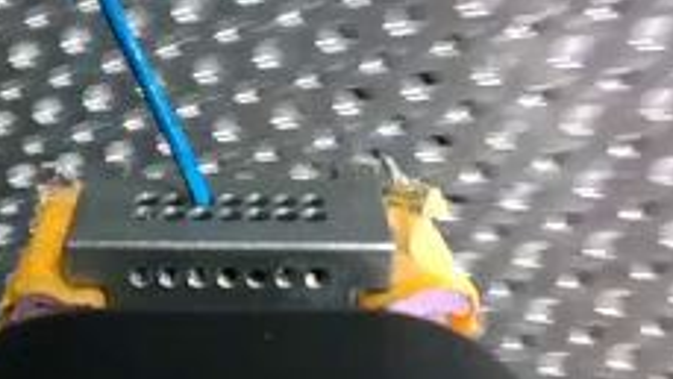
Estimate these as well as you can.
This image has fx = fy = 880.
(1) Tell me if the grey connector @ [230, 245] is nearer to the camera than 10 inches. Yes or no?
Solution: Yes
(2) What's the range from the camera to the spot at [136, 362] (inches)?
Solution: 3.2 inches
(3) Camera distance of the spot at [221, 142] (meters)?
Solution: 0.300 meters
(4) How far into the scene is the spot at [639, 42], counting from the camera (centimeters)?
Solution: 26.4 centimeters
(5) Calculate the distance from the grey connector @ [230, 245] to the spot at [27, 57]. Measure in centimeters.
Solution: 21.8 centimeters
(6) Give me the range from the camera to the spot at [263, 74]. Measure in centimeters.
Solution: 28.8 centimeters
